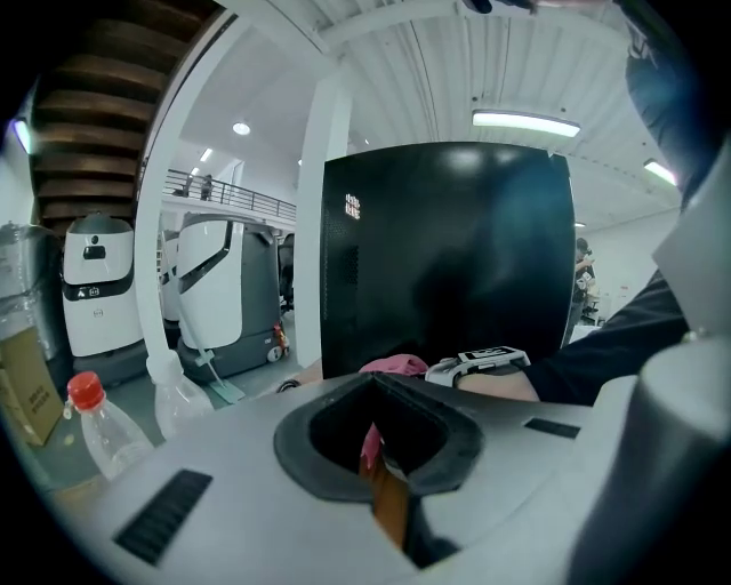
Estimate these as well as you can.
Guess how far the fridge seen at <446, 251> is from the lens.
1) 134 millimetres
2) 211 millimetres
2) 211 millimetres

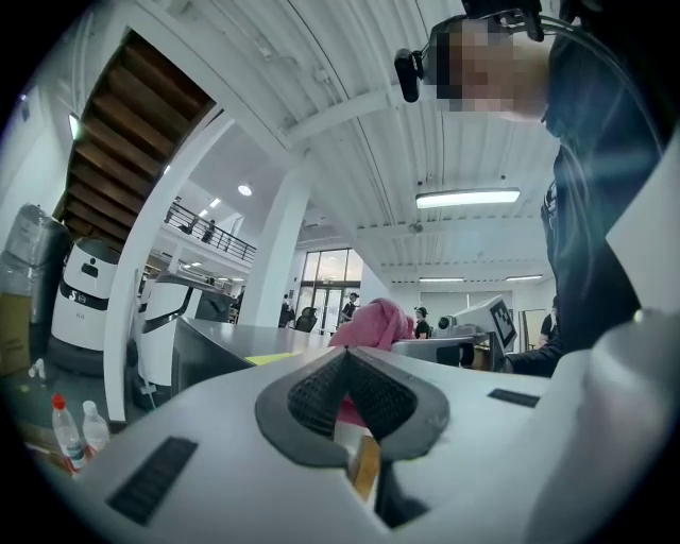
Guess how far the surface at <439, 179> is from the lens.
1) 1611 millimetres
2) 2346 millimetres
1) 1611 millimetres

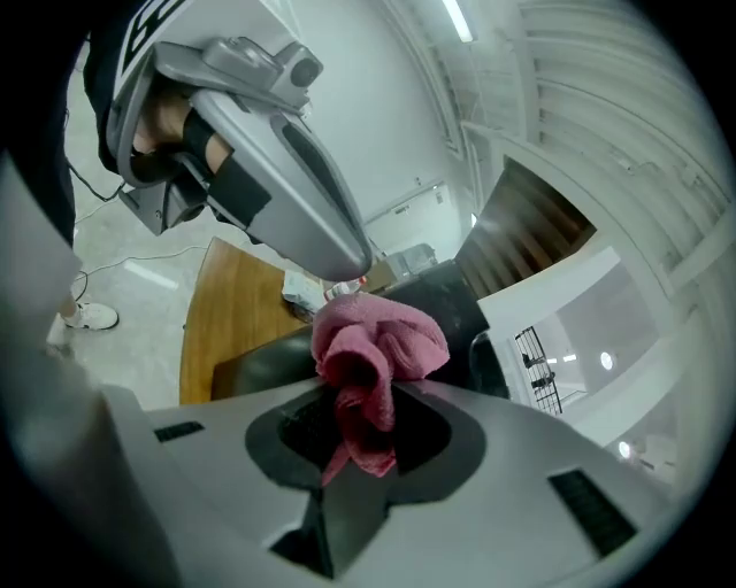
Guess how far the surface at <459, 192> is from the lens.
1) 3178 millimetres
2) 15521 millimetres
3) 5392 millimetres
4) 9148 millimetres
1) 3178 millimetres

